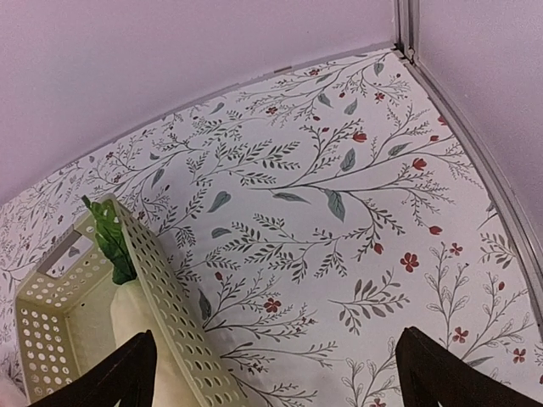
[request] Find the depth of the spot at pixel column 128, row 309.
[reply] 217 mm
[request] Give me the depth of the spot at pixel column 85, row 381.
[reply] 57 mm
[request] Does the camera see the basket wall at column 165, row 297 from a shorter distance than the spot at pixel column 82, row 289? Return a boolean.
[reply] true
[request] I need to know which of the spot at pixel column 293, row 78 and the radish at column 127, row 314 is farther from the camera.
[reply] the spot at pixel column 293, row 78
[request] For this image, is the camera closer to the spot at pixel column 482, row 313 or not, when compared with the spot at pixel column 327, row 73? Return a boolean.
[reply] true
